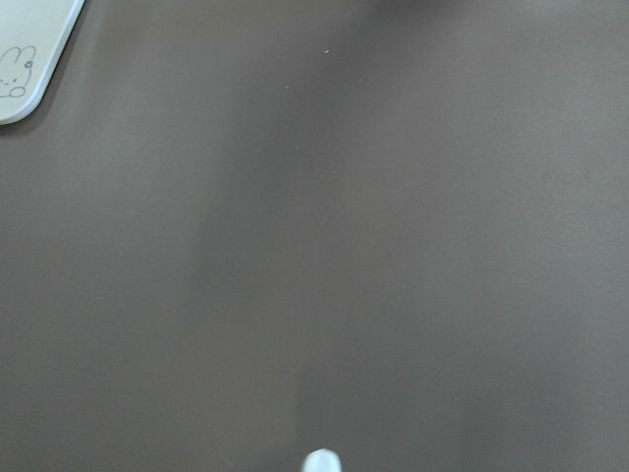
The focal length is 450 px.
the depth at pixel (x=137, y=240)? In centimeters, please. around 34.5 centimeters
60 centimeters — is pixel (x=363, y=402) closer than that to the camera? yep
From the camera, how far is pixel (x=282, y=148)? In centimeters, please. around 34.9 centimeters
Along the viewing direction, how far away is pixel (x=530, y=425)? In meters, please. around 0.247 meters
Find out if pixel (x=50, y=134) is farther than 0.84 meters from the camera nope
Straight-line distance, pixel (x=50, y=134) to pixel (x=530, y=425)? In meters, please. around 0.435 meters
